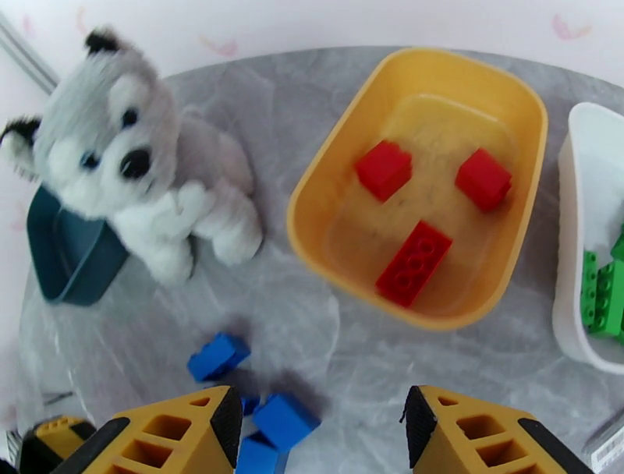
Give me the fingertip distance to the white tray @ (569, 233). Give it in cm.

Approx. 23.0cm

